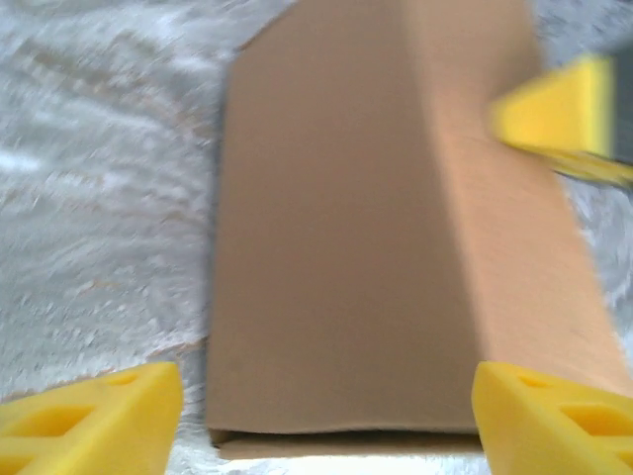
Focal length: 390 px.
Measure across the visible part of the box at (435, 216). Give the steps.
Physical size ≈ 19.1 cm
Endpoints: (217, 218), (575, 215)
Apparent size = √((575 − 217)² + (218 − 215)²) = 358 px
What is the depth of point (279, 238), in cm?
20.1
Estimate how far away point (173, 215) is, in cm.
26.0
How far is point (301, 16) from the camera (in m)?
0.233
